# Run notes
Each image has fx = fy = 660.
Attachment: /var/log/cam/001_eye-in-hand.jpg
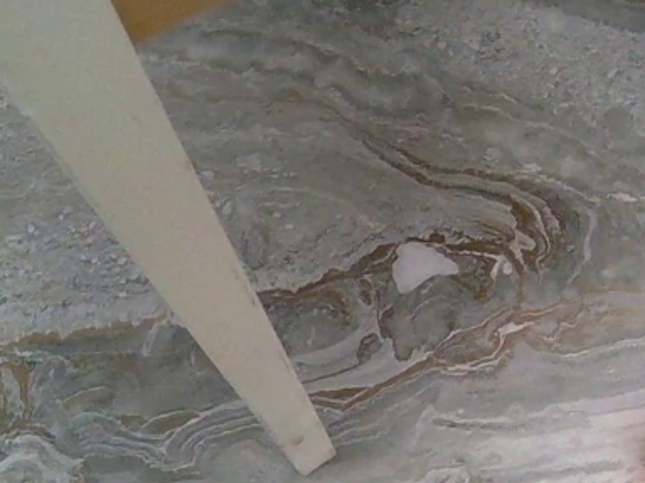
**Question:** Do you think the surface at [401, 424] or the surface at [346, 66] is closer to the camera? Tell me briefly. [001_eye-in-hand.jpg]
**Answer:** The surface at [401, 424].

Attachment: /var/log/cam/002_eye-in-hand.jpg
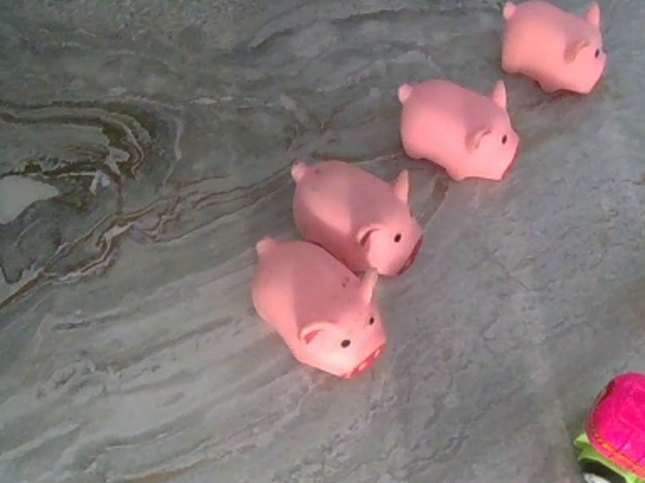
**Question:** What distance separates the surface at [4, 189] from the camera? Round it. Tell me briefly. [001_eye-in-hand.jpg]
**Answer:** Its depth is about 26 centimeters.

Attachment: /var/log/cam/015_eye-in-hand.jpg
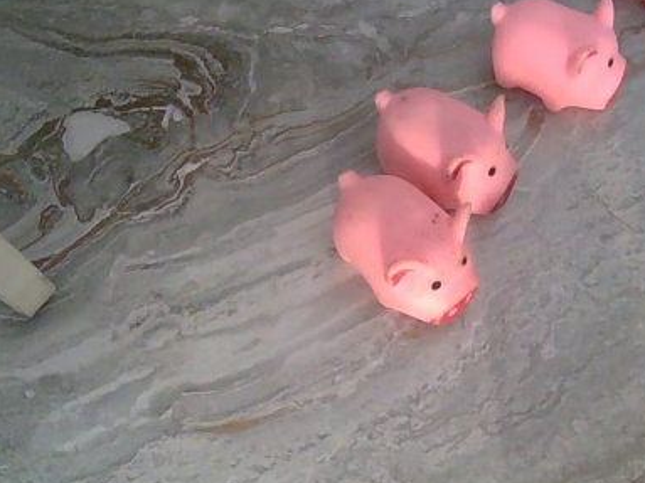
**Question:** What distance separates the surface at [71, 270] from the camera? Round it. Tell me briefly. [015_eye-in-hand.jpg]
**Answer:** Roughly 21 centimeters from the viewpoint.

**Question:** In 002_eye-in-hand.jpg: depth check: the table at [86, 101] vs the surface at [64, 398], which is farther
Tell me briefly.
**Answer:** The table at [86, 101] sits farther back.

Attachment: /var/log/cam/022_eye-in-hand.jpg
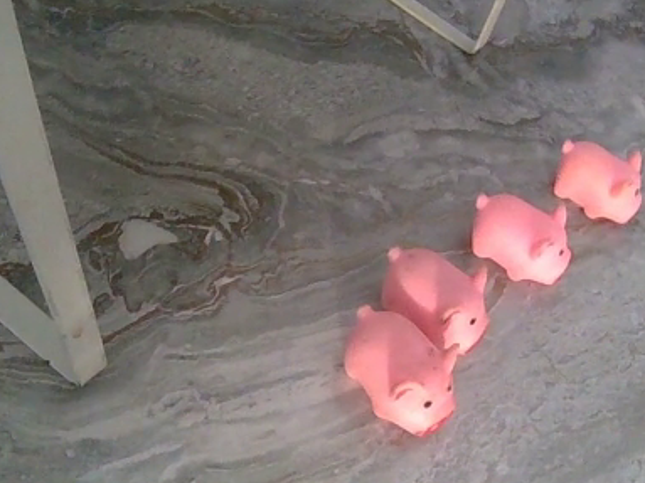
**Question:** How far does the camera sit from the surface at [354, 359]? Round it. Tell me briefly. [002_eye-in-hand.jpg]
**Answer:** Approximately 20 centimeters.

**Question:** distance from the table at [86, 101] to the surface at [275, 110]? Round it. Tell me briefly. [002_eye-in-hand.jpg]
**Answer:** It's about 7 centimeters.

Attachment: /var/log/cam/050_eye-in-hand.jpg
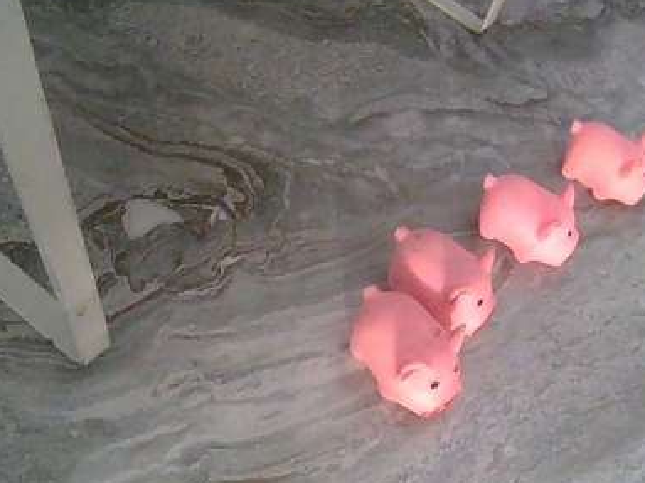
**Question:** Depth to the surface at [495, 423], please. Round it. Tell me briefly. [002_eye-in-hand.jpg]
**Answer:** It's about 21 centimeters away.

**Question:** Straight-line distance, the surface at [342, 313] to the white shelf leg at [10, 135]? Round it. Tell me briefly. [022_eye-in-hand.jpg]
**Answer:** Straight line: 15 centimeters.

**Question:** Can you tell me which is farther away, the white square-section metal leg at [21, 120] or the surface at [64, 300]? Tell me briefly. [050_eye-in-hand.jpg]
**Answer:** The surface at [64, 300] is deeper.

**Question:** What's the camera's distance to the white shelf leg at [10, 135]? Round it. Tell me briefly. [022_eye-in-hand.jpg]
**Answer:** I'd say 14 centimeters.

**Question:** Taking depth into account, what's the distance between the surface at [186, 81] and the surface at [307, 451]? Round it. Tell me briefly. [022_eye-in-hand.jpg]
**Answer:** I'd say 19 centimeters.

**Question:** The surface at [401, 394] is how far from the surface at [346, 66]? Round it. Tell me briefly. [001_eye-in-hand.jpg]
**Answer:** Somewhere around 14 centimeters.

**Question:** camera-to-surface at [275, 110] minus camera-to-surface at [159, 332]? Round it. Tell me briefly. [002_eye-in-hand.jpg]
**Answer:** 5 centimeters more distance.

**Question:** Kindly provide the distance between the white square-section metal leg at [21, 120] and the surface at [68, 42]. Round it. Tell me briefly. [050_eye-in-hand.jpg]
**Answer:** Around 19 centimeters.

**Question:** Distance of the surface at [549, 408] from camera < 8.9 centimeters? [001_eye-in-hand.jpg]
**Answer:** No.

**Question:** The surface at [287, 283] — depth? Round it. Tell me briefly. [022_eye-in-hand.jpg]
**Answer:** Roughly 27 centimeters.

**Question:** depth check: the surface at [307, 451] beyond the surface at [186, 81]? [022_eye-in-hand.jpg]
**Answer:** No.

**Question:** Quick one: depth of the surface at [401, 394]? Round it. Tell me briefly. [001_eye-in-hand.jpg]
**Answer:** Close to 20 centimeters.

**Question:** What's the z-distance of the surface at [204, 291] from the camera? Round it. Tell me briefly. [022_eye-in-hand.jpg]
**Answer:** About 26 centimeters.

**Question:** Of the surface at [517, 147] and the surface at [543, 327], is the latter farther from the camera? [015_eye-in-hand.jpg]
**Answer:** No.

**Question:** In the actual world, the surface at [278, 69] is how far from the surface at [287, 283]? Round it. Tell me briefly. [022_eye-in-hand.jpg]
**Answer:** roughly 13 centimeters

